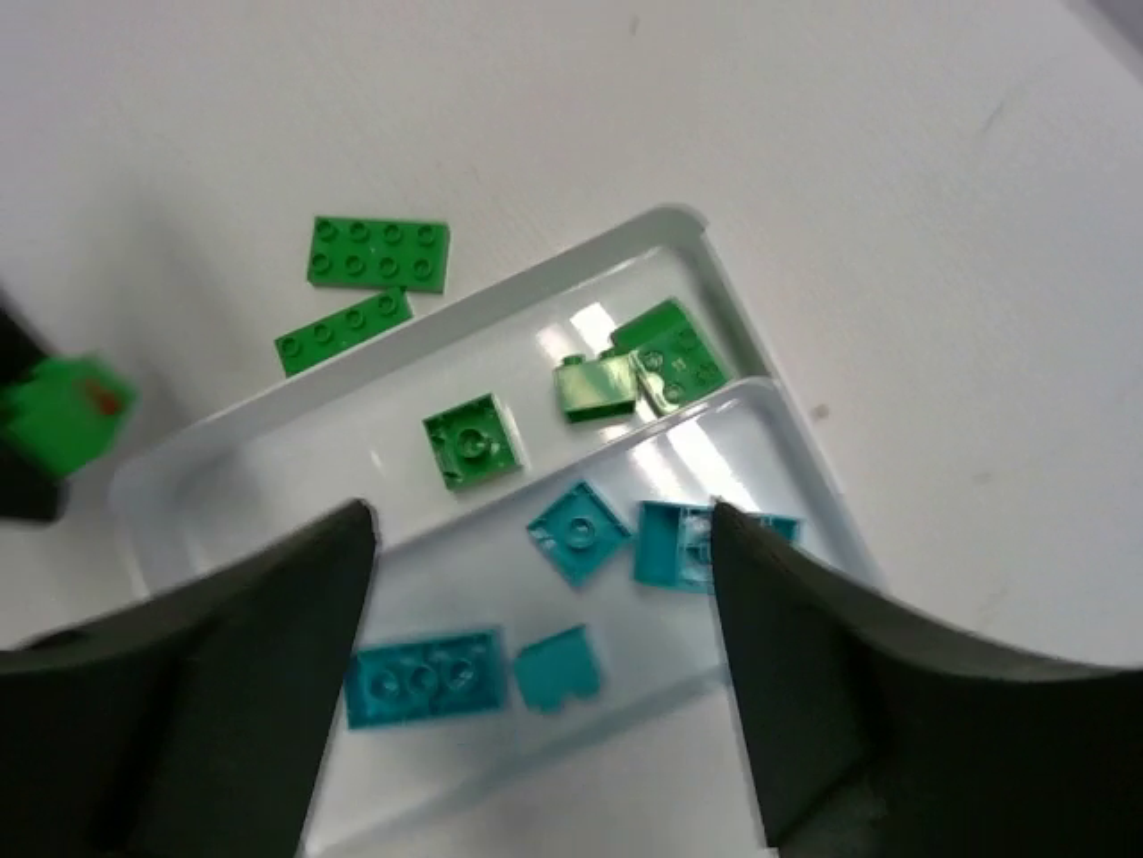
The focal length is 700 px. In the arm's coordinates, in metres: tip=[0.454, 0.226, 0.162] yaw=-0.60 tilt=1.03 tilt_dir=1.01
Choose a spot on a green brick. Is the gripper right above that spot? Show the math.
Green brick: pixel (370, 254)
Spot straight below the gripper: (573, 526)
Error right in the image ≈ -0.095 m
Error up in the image ≈ 0.123 m
Image right, in the arm's axes = (cos(yaw), sin(yaw)) = (cos(-0.60), sin(-0.60)) = (0.825, -0.565)
Image up, in the arm's axes = (-sin(yaw), cos(yaw)) = (0.565, 0.825)
Move = error right · image right + error up · image up = -0.095 · (0.825, -0.565) + 0.123 · (0.565, 0.825) = (-0.009, 0.155) m
New position = tip + move = (0.454, 0.226) + (-0.009, 0.155) = (0.445, 0.381) m
Length of the move = √((-0.009)² + 0.155²) = 0.155 m
Lined up (within 0.02 m)? 0.155 ≥ 0.02, so no
